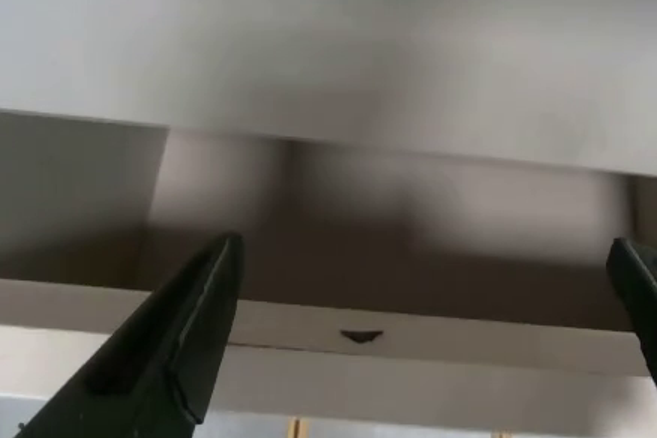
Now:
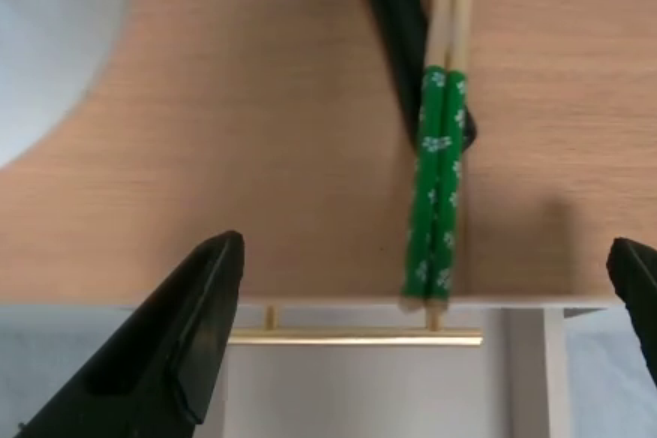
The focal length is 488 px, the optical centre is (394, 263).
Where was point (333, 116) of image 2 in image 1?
out of view
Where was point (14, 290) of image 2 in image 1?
out of view
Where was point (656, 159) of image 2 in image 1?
out of view
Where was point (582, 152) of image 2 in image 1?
out of view
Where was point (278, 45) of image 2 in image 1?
out of view
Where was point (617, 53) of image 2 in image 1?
out of view
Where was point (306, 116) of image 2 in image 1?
out of view
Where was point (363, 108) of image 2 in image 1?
out of view
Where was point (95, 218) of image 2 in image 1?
out of view
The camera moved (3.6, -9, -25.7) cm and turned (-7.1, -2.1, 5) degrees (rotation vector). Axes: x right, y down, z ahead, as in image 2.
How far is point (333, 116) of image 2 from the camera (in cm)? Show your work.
Same point in image 1: out of view, so can't triangulate
Depth by eye ≈ 17.1 cm
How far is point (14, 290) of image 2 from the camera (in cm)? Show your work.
Same point in image 1: out of view, so can't triangulate
Depth by eye ≈ 15.7 cm
